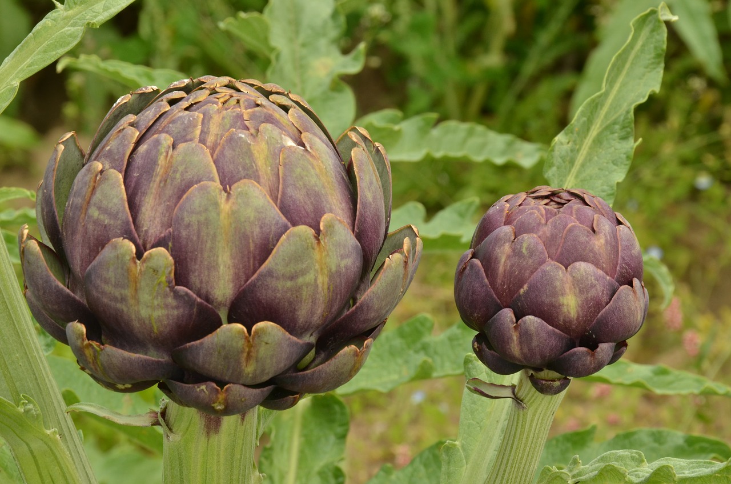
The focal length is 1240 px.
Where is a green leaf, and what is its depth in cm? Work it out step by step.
Pixel: (610, 115)
Edges: (572, 187), (662, 12)
Apparent size = √((662 − 572)² + (187 − 12)²) = 197 px
Physical size ≈ 5.5 cm
Depth = focal length × physical size / apparent size = 1240 × 5.5 / 197 = 34.6 cm
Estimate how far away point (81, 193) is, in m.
0.262
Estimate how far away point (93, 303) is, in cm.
25.9
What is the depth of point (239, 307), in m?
0.257
